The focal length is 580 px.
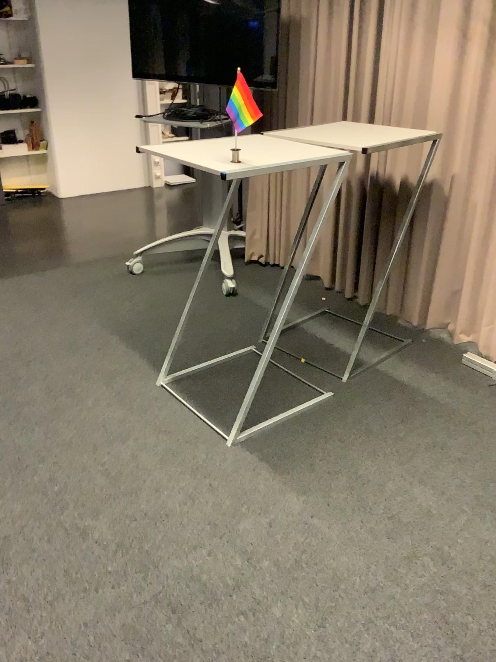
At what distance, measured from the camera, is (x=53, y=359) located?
297 cm

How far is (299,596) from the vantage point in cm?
172

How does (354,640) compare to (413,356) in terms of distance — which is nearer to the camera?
(354,640)

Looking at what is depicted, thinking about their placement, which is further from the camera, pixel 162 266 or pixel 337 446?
pixel 162 266

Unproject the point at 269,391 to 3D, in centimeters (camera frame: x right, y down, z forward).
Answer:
(10, 28, 271)

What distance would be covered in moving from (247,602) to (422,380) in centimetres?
151

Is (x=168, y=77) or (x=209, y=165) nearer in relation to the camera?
(x=209, y=165)

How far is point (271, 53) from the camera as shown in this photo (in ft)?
11.2

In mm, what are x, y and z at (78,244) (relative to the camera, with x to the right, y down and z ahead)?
(-1358, -693, 4651)

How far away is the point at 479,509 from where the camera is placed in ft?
6.70

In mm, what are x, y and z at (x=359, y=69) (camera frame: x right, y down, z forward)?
(611, -1434, 3161)

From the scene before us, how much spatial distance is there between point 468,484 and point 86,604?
1.38 meters

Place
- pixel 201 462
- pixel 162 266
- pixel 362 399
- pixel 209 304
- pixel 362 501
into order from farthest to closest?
pixel 162 266
pixel 209 304
pixel 362 399
pixel 201 462
pixel 362 501

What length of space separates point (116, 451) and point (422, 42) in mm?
2384

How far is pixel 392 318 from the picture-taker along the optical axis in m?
3.35

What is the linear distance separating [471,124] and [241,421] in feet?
5.79

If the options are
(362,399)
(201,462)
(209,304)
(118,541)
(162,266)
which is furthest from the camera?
(162,266)

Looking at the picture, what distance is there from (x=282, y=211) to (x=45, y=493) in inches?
98.6

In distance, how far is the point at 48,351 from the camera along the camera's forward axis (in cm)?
305

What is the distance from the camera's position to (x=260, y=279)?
4.05 metres

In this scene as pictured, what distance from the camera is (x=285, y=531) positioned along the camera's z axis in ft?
6.39

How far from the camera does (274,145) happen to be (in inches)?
93.1

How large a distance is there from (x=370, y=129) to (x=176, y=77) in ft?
5.01
